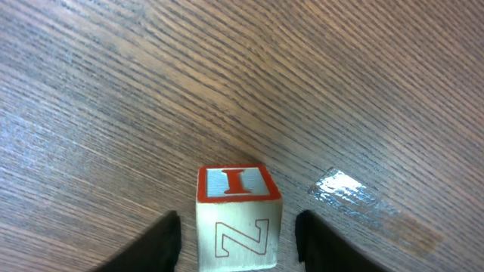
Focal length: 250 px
Estimate the distance between the camera and the numeral cube. (in mm) Digits only. 82
From what the wrist cam shows, up or down to be dead-on the numeral cube? up
